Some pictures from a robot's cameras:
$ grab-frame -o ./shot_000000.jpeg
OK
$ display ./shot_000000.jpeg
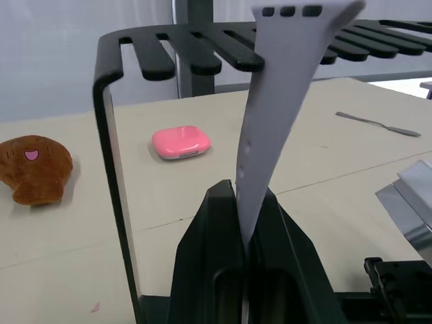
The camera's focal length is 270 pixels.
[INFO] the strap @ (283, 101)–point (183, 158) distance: 33.1 cm.
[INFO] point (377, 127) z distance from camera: 47.6 cm.
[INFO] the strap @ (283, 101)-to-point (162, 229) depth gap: 20.7 cm.
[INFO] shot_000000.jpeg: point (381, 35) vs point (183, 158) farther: Point (183, 158).
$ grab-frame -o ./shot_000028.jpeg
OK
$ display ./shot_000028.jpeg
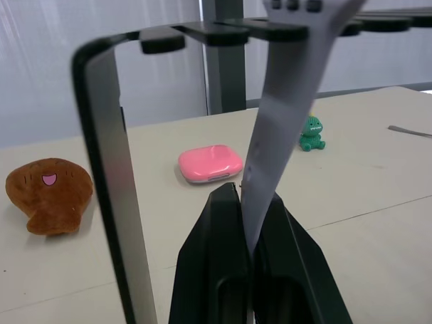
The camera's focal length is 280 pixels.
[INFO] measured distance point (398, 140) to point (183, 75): 57.0 cm.
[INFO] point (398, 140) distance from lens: 43.9 cm.
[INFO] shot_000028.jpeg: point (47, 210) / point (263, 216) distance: 27.8 cm.
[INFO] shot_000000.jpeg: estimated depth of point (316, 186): 32.7 cm.
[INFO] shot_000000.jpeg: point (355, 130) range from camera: 46.4 cm.
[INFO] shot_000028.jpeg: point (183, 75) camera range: 80.3 cm.
